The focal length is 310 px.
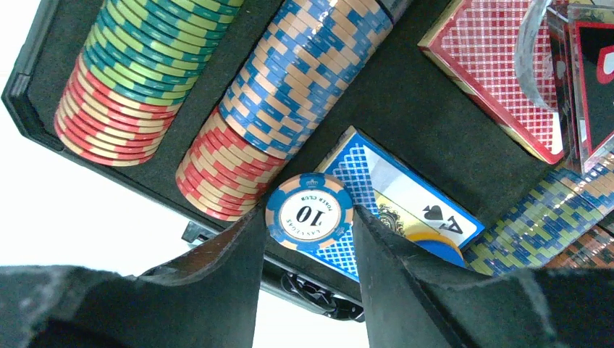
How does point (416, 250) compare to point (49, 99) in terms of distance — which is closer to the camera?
point (416, 250)

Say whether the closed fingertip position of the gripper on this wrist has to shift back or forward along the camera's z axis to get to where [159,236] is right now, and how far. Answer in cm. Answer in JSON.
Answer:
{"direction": "forward", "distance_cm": 6.7}

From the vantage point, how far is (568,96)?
119 millimetres

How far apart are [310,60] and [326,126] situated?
0.115 ft

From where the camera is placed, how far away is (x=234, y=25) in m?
0.118

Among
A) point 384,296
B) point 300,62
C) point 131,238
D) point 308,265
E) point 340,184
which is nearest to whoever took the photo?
point 384,296

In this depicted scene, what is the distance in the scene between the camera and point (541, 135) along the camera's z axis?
141 millimetres

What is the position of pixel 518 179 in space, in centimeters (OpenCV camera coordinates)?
(10.9, 0.2, 16.1)

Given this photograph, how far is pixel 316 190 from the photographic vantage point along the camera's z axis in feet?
0.421

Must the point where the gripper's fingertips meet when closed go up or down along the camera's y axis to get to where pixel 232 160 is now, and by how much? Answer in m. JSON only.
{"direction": "up", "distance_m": 0.023}

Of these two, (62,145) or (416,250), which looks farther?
(62,145)

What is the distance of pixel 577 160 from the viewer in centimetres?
12.9

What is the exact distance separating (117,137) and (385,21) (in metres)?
0.109

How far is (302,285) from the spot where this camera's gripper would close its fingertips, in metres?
0.057

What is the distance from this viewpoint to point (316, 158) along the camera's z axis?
14.5 centimetres

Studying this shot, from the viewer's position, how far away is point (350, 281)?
0.585 ft

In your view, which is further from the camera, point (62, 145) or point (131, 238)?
point (131, 238)

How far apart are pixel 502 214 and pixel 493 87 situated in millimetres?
77

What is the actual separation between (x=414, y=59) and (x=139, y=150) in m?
0.120

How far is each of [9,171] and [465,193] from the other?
26.3 centimetres

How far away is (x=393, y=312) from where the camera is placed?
0.074m

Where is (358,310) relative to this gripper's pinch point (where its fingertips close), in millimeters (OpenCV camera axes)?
(32, 71, 53)

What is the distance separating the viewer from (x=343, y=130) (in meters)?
0.140

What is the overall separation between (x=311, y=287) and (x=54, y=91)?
0.156m

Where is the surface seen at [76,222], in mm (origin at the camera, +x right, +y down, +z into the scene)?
(-155, 31, 205)

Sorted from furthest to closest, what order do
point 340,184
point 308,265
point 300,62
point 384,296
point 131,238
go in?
point 131,238 → point 308,265 → point 340,184 → point 300,62 → point 384,296

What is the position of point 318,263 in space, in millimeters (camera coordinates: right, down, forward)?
(5, 48, 171)
